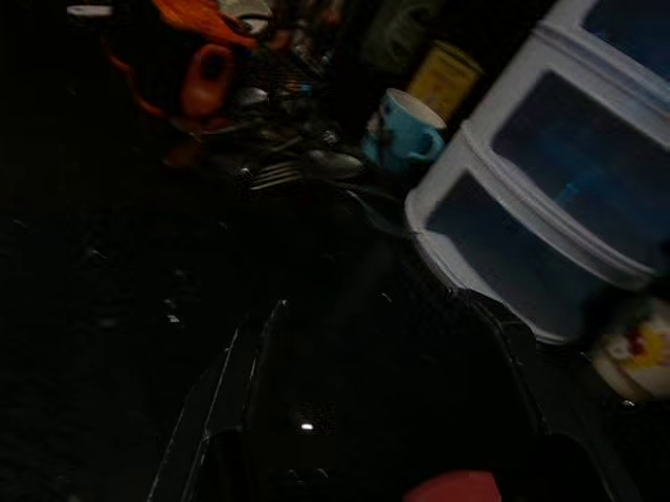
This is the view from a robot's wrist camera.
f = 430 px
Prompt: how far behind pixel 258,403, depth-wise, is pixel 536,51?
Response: Approximately 29.4 cm.

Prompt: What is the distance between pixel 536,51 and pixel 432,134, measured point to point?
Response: Approximately 14.6 cm.

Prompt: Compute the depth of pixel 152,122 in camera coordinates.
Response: About 37.4 cm.

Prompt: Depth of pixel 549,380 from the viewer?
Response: The camera is 7.6 cm from pixel 549,380.

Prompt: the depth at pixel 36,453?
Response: That's 16.1 cm.

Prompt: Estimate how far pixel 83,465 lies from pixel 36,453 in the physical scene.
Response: About 1.7 cm apart.

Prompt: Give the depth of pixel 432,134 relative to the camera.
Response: It's roughly 49.4 cm from the lens.

